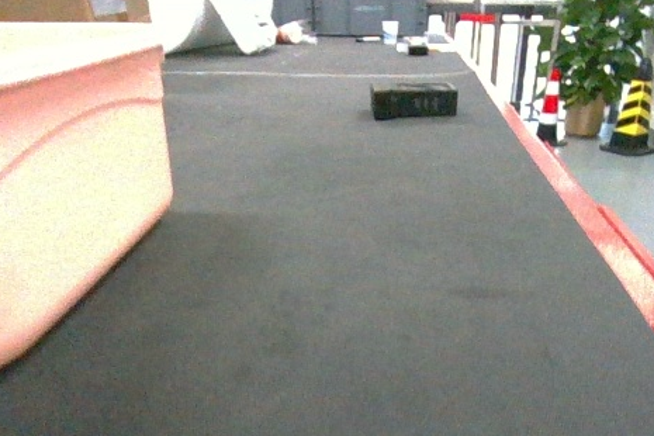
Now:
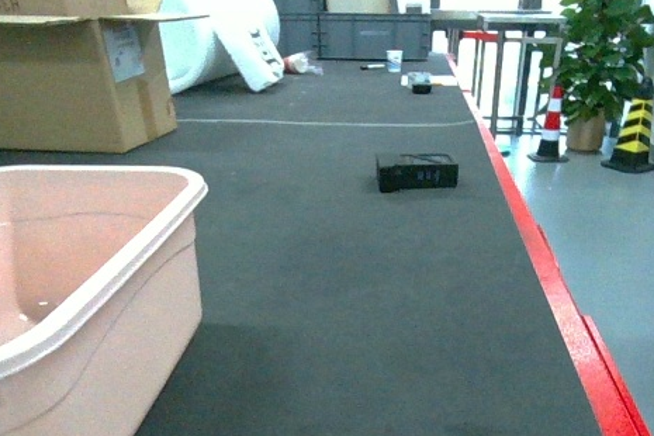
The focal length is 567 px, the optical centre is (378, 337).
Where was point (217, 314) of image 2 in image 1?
[191, 204]
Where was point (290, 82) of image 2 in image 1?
[283, 49]
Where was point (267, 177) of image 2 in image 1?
[255, 110]
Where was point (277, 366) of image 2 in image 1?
[257, 244]
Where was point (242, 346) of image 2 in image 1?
[219, 230]
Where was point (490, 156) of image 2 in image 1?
[490, 96]
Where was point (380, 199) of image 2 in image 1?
[374, 124]
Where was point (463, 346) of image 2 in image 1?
[466, 230]
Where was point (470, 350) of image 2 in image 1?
[475, 232]
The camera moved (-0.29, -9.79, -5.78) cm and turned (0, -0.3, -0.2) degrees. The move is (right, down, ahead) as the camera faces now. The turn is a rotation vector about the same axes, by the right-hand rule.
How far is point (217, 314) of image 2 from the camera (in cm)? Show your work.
Match in image 1: (191, 204)
Lens distortion: small
Without the rotation = (191, 204) rotated by (0, 0.3, 0.2) degrees = (195, 204)
Shift in y = 204 - 314 = -110 px
Pixels from centre = 204 - 337 = -133 px
Depth = (focal length · move down - pixels from centre · move ahead) / shift = (567 · (-9.79) - (-133) · (-5.78)) / (-110) = (-5550.93 - 768.74) / (-110) = -6319.67 / (-110) = 57.5 cm
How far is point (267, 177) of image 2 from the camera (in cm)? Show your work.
Match in image 1: (255, 110)
Lens distortion: small
Without the rotation = (255, 110) rotated by (0, 0.3, 0.2) degrees = (259, 110)
Shift in y = 110 - 177 = -67 px
Pixels from centre = 110 - 337 = -227 px
Depth = (focal length · move down - pixels from centre · move ahead) / shift = (567 · (-9.79) - (-227) · (-5.78)) / (-67) = (-5550.93 - 1312.06) / (-67) = -6862.99 / (-67) = 102.4 cm
